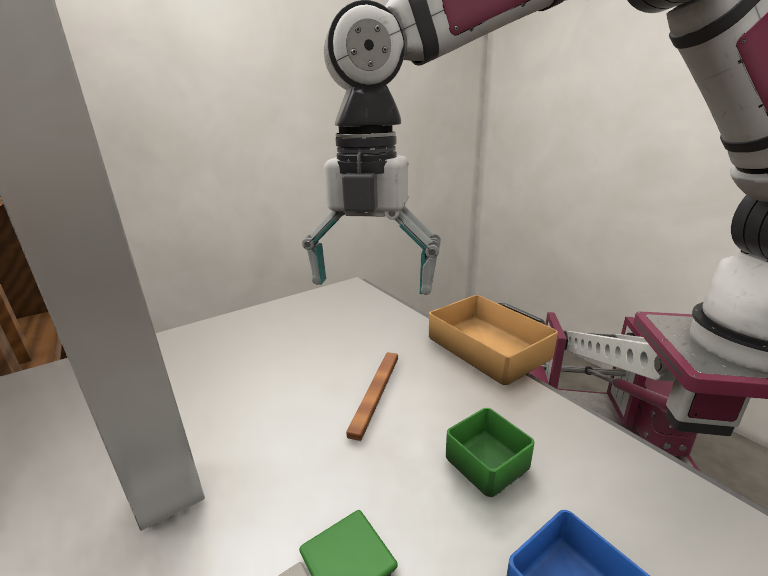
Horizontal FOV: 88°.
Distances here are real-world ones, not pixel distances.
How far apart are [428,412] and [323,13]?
165.2cm

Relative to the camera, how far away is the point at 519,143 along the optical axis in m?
2.06

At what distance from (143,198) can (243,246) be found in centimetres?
40.0

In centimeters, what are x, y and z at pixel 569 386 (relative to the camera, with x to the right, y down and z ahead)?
(87.7, 46.6, 187.4)

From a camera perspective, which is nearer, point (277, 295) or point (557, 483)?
point (557, 483)

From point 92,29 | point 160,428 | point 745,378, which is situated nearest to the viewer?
point 160,428

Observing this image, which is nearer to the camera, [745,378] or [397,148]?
[745,378]

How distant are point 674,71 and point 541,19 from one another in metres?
0.65

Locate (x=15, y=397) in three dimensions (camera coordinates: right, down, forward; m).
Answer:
(-0.532, 0.158, 0.572)

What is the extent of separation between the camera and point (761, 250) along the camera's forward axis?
55.3 cm

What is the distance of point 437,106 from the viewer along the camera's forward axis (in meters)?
2.02

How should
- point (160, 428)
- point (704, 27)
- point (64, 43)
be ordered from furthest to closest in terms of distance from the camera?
1. point (704, 27)
2. point (160, 428)
3. point (64, 43)

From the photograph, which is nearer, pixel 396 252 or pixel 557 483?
pixel 557 483

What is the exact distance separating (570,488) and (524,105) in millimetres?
1996

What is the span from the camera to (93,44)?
1.22m

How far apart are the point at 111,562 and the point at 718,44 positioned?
0.78 meters

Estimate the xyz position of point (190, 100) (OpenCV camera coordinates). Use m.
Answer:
(-0.686, -0.665, 1.405)

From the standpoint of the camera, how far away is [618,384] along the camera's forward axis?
3.500 ft

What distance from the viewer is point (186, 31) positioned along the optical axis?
1335 mm

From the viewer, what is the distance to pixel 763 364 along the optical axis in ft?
1.81

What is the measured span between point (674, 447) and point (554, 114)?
4.811ft

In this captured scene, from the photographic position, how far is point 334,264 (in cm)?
197.1

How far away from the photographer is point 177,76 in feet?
4.47
